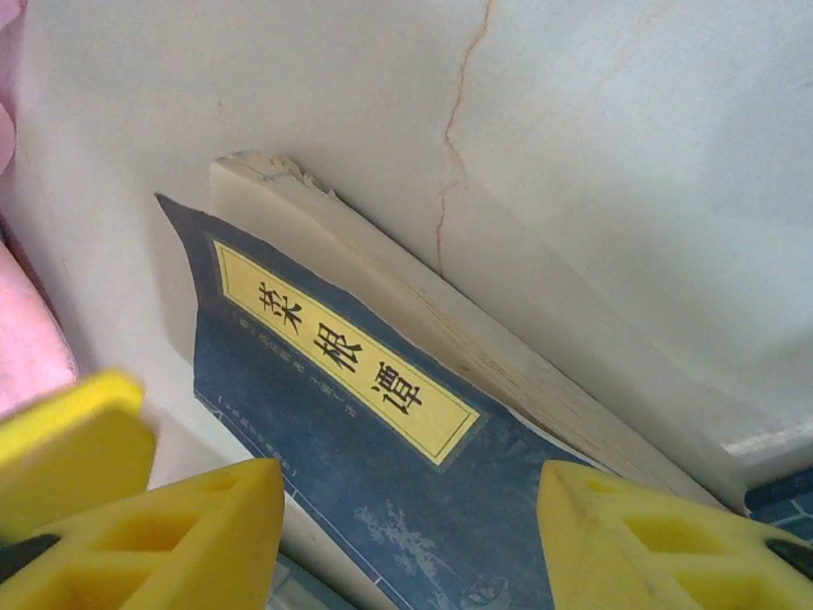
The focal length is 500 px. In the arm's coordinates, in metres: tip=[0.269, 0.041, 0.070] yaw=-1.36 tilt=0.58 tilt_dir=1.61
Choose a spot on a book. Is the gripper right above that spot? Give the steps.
Book: pixel (357, 369)
Spot straight below the gripper: (492, 396)
Offset right in the image ≈ -0.041 m
Offset up in the image ≈ -0.005 m (as if seen from straight overhead; perspective puts the point's pixel above the landing spot)
Image right, in the arm's axes = (cos(yaw), sin(yaw)) = (cos(-1.36), sin(-1.36)) = (0.209, -0.978)
Image up, in the arm's axes = (-sin(yaw), cos(yaw)) = (0.978, 0.209)
Move = offset right × image right + offset up × image up = -0.041 × (0.209, -0.978) + (-0.005) × (0.978, 0.209) = (-0.013, 0.039) m
Target = tip + move = (0.269, 0.041) + (-0.013, 0.039) = (0.256, 0.080) m
Distance to move = √((-0.013)² + 0.039²) = 0.041 m
Lined up (within 0.02 m)? 0.041 ≥ 0.02, so no
